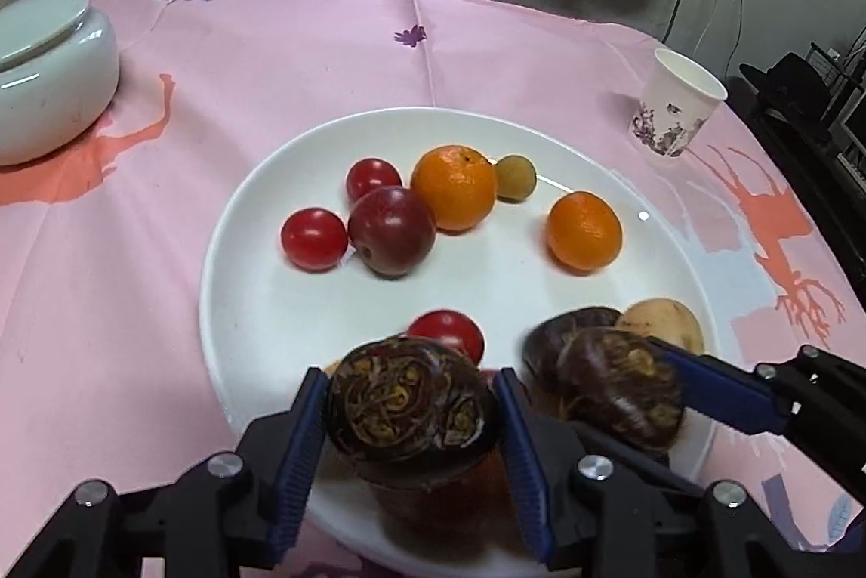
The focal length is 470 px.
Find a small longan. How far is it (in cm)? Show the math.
Pixel: (515, 177)
Edges: (514, 154), (519, 203)
Span in pixels = √((519 - 514)² + (203 - 154)²) = 49 px
Physical span ≈ 3.0 cm
Depth = focal length · physical span / span in pixels = 470 · 3.0 / 49 = 28.8 cm
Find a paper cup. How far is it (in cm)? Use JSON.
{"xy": [677, 106], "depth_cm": 31.0}
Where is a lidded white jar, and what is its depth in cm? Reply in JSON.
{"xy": [32, 83], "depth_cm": 19.3}
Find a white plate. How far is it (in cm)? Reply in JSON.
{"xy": [258, 325], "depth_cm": 19.0}
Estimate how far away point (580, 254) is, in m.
0.236
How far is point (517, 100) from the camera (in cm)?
35.3
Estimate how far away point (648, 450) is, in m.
0.110
